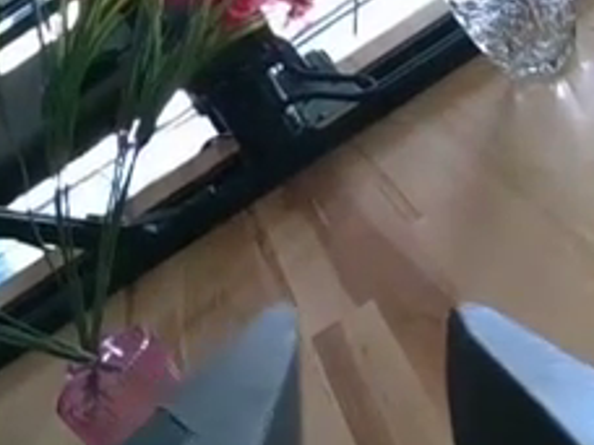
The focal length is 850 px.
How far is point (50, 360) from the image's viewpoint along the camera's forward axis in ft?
2.272

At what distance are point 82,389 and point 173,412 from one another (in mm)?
445

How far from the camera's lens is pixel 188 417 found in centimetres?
7.3

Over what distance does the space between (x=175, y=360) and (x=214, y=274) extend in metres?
0.088

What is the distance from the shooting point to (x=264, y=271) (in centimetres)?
61.4

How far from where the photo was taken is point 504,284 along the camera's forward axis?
1.504 feet

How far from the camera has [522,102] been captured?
0.602m

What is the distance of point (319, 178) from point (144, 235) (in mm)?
155

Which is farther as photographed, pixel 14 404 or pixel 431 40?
pixel 431 40

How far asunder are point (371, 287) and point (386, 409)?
108 mm

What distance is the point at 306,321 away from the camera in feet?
1.759

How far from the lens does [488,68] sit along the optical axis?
68.1cm

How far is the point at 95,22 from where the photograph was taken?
511 millimetres

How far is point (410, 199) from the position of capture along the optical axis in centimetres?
58.3

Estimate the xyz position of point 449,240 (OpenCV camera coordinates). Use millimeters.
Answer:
(94, 11, 521)

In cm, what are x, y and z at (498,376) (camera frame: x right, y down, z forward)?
(2.0, 1.5, 8.4)

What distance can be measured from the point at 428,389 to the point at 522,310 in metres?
0.063

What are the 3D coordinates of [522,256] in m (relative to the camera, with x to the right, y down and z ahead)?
(0.125, 0.019, 0.468)

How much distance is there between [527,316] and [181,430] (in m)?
0.382
